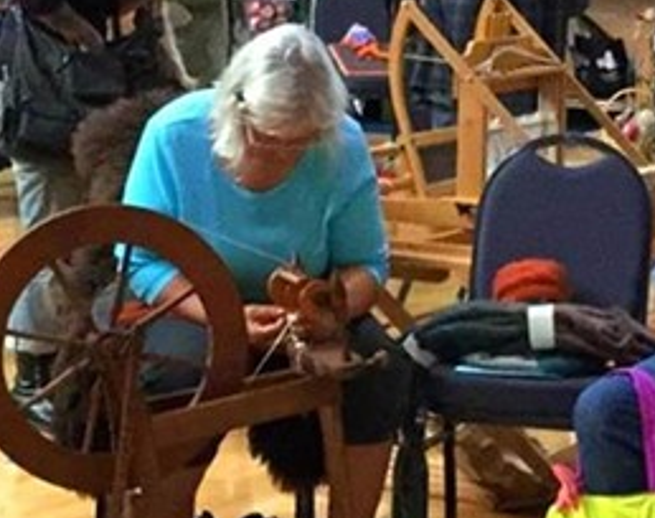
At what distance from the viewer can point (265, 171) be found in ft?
13.8

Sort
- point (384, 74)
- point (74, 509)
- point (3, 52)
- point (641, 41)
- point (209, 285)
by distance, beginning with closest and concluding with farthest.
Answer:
point (209, 285) < point (74, 509) < point (3, 52) < point (384, 74) < point (641, 41)

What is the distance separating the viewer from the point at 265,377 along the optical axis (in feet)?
13.5

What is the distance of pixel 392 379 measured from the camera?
14.0 ft

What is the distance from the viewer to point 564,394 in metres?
4.23

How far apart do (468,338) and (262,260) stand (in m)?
0.42

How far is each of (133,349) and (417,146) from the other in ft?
6.52

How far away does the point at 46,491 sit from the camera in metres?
5.01

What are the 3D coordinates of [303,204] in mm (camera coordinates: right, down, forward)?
(-43, -97, 4241)

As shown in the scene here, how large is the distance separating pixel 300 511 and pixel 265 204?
60cm

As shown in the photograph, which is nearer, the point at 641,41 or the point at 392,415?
the point at 392,415

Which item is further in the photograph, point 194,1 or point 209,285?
point 194,1

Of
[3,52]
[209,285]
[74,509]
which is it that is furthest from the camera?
[3,52]

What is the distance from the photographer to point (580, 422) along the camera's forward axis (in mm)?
4075

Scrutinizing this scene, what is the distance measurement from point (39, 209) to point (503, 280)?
1607 millimetres

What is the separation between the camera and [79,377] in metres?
3.95

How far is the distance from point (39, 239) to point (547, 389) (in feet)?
3.22

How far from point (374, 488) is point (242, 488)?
0.75 metres

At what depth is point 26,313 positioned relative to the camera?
13.8ft

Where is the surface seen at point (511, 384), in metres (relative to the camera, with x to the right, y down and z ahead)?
(0.33, 0.22, 4.26)

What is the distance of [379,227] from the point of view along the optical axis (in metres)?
4.30

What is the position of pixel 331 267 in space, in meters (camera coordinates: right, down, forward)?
(0.01, 0.02, 4.29)

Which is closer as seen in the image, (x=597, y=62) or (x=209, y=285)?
(x=209, y=285)
